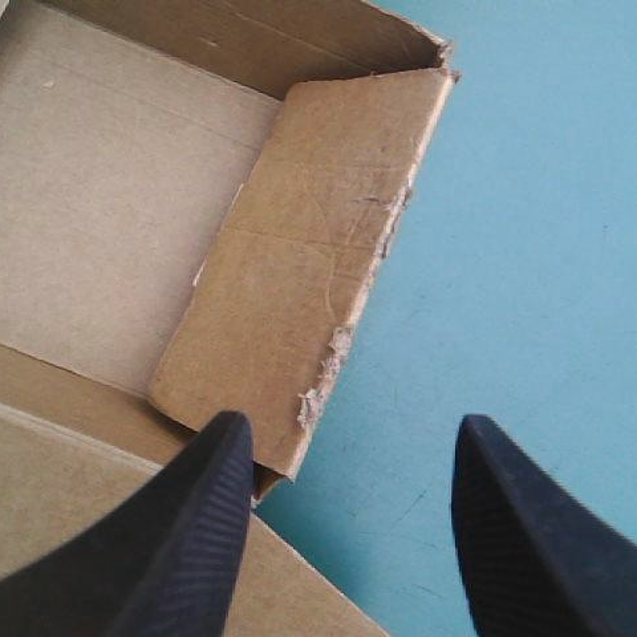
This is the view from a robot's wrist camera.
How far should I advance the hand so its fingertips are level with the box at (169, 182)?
23.8 cm
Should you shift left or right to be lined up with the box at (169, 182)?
left
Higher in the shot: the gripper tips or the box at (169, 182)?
the box at (169, 182)
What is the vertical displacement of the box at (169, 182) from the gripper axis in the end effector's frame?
up 0.3 cm
